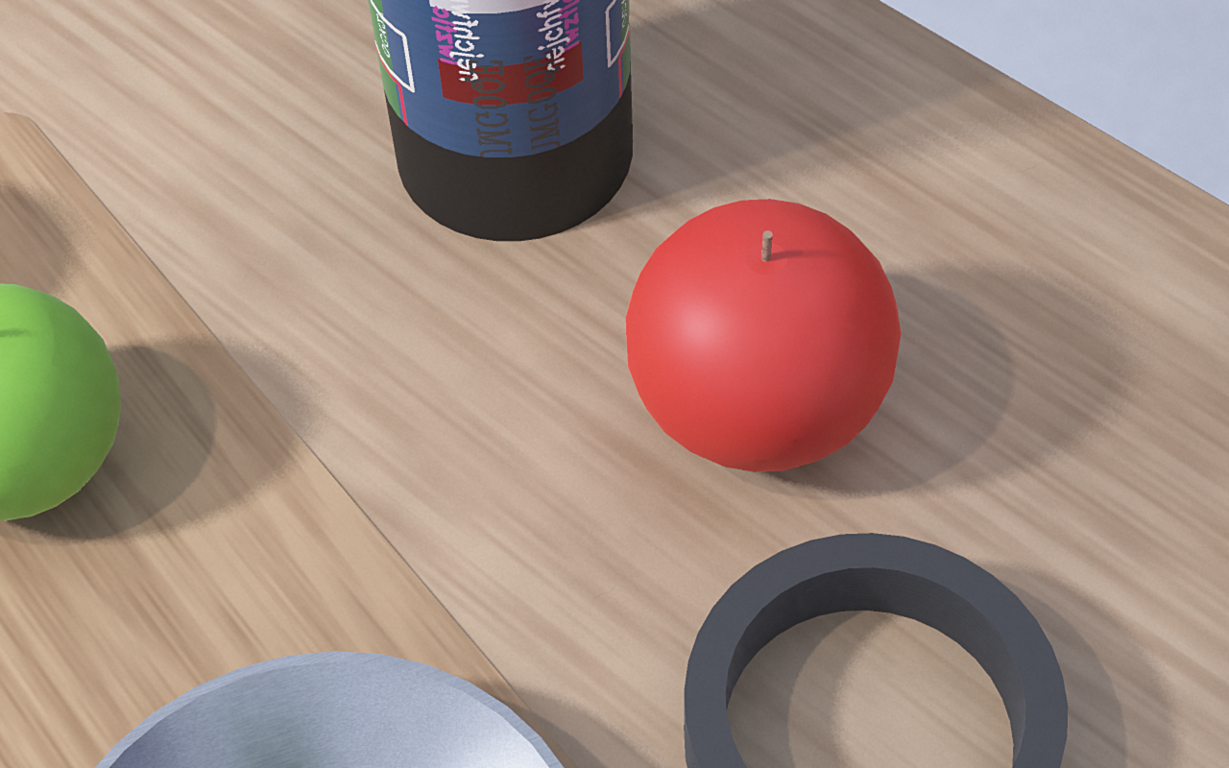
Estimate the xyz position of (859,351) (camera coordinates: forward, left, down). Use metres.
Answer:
(0.549, -0.065, -0.009)

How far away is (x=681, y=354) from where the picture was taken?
0.549 metres

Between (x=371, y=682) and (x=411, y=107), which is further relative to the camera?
(x=411, y=107)

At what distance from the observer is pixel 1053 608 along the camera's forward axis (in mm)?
567

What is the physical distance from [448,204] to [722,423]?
134mm

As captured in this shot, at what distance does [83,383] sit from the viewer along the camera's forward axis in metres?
0.561

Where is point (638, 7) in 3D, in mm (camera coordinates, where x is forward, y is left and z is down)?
(699, -8, -127)

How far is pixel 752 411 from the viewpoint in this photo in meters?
0.547

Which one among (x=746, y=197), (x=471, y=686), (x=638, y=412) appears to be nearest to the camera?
(x=471, y=686)

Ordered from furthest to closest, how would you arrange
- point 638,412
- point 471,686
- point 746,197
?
point 746,197, point 638,412, point 471,686

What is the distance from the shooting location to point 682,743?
0.548 meters

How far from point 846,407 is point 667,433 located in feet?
0.172

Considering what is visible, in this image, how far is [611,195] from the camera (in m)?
0.651

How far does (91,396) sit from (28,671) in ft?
0.252

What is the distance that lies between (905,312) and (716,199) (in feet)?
0.235

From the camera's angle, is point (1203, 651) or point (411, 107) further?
point (411, 107)

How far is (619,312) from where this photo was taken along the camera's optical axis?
0.628 metres

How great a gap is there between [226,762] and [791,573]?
0.155 meters

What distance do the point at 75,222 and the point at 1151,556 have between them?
0.342 meters

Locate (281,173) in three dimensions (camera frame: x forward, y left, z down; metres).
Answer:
(0.662, 0.106, -0.067)

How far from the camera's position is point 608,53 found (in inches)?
23.61

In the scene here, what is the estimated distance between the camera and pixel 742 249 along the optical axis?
552mm

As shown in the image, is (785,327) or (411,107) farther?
(411,107)
